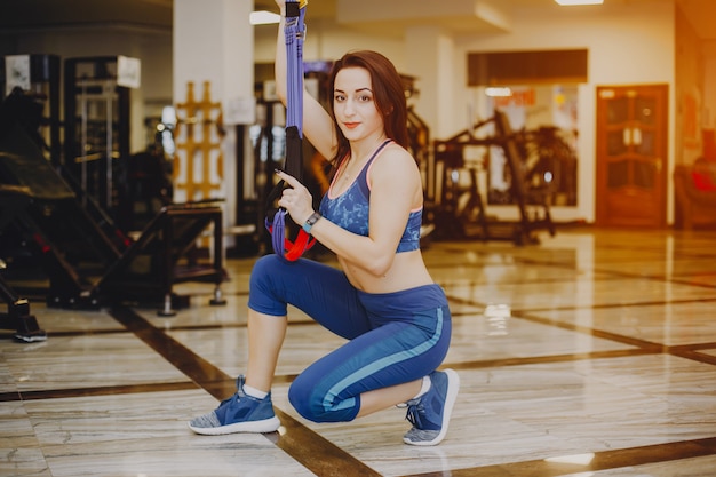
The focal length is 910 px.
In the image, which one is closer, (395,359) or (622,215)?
(395,359)

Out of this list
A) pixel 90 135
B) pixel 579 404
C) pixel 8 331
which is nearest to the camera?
pixel 579 404

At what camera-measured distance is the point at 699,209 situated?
13.2 m

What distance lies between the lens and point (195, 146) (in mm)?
8203

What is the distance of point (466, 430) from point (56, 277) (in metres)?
3.23

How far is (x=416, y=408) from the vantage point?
2551 mm

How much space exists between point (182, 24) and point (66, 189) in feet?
10.3

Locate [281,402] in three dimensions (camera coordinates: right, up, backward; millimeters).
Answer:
(-255, -549, -3068)

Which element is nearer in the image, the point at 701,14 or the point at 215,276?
the point at 215,276

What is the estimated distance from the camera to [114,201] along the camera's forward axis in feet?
31.4

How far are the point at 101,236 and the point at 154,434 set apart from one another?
2.96m

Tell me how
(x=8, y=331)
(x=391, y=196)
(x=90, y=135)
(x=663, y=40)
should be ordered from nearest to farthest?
(x=391, y=196) < (x=8, y=331) < (x=90, y=135) < (x=663, y=40)

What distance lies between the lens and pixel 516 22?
46.0ft

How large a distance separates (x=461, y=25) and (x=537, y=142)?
2939 mm

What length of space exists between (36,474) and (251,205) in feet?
24.1

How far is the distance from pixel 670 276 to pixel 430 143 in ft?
17.2

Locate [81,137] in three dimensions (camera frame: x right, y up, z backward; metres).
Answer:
(-2.46, 0.90, -8.13)

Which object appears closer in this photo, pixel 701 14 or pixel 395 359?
pixel 395 359

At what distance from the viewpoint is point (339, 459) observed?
2430 mm

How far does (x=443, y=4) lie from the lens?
1216cm

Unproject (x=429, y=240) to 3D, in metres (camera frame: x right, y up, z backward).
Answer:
(0.77, -0.02, -9.87)

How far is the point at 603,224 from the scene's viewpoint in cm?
1392

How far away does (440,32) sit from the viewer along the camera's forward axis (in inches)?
515
